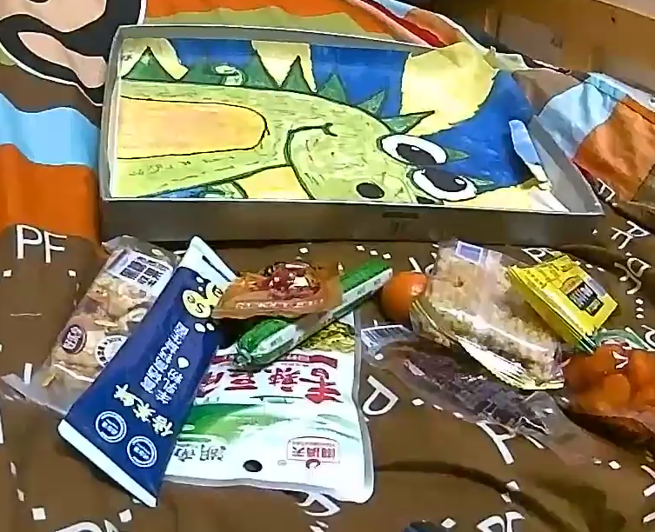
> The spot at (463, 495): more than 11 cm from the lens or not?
yes
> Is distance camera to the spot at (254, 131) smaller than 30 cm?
no
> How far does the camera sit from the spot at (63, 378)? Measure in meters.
around 0.243 m
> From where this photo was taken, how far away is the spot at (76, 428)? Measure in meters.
around 0.210 m
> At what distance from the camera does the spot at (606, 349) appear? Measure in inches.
around 12.1 in
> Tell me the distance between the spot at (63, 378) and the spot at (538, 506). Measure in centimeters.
around 20.0 cm
